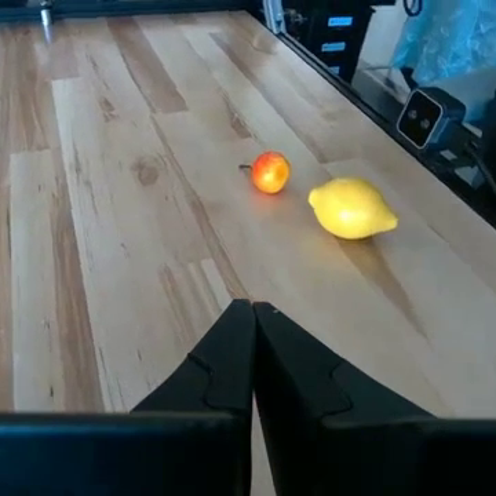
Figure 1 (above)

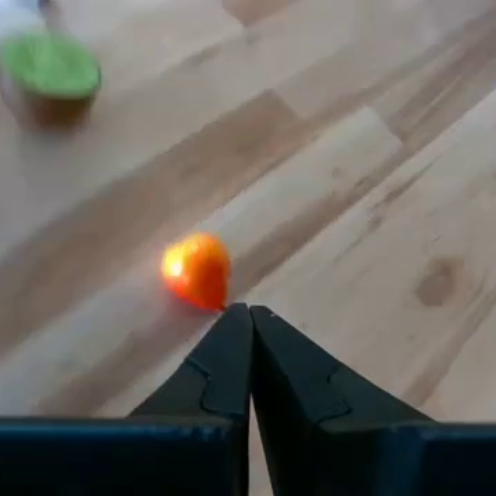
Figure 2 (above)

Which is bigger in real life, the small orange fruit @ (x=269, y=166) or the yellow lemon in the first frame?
the yellow lemon

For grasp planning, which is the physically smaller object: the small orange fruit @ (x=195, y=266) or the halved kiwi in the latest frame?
the small orange fruit

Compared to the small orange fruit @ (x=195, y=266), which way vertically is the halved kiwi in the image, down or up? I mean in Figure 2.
up

